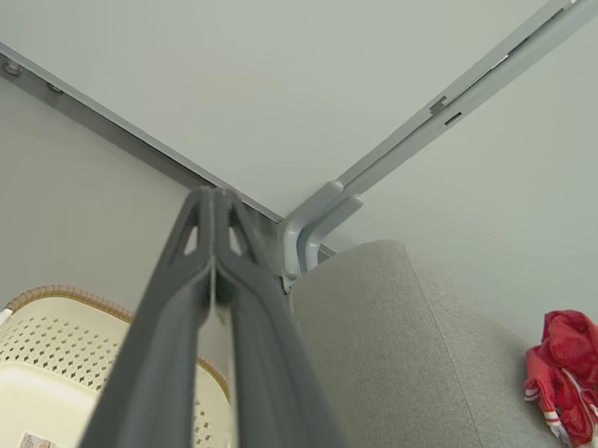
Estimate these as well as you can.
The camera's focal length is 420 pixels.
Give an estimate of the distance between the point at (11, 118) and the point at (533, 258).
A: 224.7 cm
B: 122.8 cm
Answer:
B: 122.8 cm
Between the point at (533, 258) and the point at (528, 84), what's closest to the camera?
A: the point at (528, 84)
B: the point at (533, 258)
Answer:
A: the point at (528, 84)
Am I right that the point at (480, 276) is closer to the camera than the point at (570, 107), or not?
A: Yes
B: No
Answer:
B: No
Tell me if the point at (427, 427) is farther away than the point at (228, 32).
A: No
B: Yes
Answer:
A: No
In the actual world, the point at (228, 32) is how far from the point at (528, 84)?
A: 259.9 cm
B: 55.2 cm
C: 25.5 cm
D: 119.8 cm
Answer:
B: 55.2 cm
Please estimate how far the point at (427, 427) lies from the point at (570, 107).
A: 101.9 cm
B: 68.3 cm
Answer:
B: 68.3 cm
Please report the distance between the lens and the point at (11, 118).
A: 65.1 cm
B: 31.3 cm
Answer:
A: 65.1 cm
